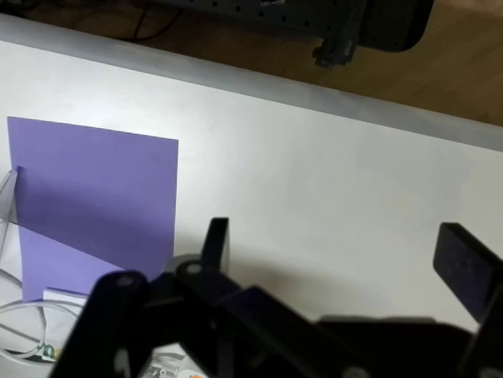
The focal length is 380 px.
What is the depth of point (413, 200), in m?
0.607
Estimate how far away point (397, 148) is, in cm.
57.9
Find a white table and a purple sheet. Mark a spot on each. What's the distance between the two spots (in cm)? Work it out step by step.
White table: at (334, 184), depth ≈ 60.0 cm
Purple sheet: at (95, 199), depth ≈ 61.9 cm
Gap in the image plane ≈ 38.1 cm
Depth gap = 61.9 − 60.0 = 1.9 cm
Distance = √(gap in the image plane² + depth gap²) = √(38.1² + 1.9²) = 38.1 cm
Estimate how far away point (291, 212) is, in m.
0.618
